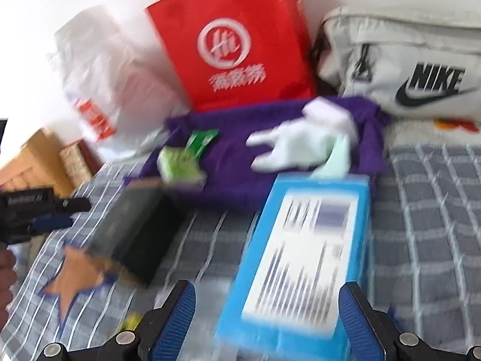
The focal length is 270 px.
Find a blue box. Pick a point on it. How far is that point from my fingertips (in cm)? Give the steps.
Where the fingertips would meet: at (269, 290), depth ≈ 12.9 cm
Blue box: at (305, 260), depth ≈ 18.8 cm
Ahead = object depth - fingertip depth = 18.8 - 12.9 = 5.9 cm
Right of the fingertips ≈ 2.6 cm
Down from the fingertips ≈ -0.5 cm
Straight-line distance = sqrt(ahead^2 + right^2 + down^2) = sqrt(5.9^2 + 2.6^2 + (-0.5)^2) = 6.5 cm
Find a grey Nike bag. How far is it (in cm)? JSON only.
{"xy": [422, 68], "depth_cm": 29.1}
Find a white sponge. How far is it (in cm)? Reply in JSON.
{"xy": [328, 112], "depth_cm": 31.2}
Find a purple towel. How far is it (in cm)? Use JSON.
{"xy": [235, 177], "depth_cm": 35.8}
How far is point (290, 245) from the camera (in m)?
0.20
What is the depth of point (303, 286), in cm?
17.5
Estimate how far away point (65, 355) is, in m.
0.06
